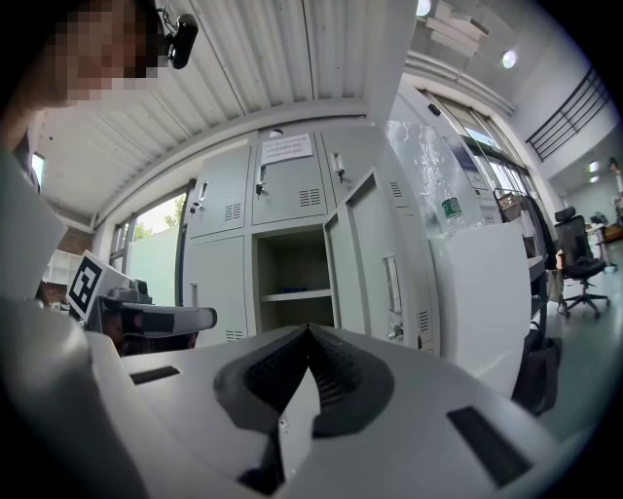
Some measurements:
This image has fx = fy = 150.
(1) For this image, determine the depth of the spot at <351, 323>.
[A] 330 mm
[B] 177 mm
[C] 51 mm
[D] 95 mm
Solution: [A]
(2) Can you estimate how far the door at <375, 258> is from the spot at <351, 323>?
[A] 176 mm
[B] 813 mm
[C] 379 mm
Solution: [A]
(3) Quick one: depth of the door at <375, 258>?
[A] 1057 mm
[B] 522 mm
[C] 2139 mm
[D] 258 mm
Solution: [D]
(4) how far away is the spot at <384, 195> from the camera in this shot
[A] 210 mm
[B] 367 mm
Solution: [A]
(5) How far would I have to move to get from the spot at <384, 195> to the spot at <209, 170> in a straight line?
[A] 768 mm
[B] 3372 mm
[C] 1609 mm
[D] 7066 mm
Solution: [A]
